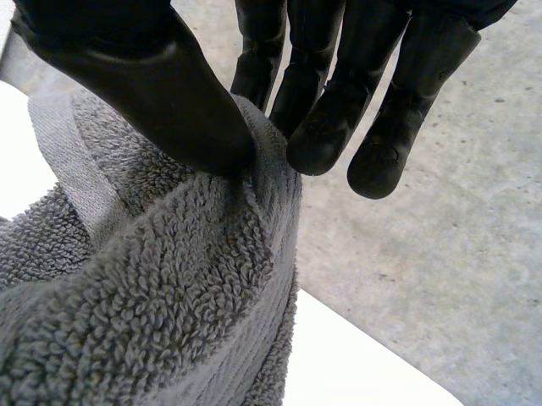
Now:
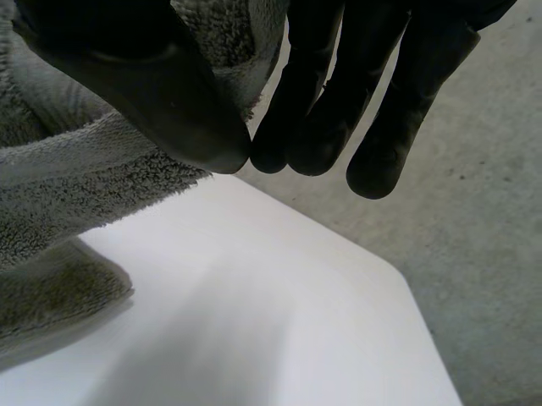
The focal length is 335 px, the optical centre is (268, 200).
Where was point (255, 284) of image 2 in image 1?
out of view
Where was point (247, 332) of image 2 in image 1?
out of view
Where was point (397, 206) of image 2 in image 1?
[468, 333]
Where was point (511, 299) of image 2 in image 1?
out of view
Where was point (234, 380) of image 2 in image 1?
out of view
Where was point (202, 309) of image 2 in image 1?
out of view
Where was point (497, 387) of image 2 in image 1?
out of view
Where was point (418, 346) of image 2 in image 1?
out of view
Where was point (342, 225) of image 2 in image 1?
[401, 345]
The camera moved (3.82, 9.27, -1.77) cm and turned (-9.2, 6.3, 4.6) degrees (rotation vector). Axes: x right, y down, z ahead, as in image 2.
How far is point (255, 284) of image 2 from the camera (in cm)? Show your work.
Match in image 1: out of view, so can't triangulate
Depth by eye ≈ 38.0 cm
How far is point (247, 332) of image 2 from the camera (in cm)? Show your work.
Match in image 1: out of view, so can't triangulate
Depth by eye ≈ 30.6 cm
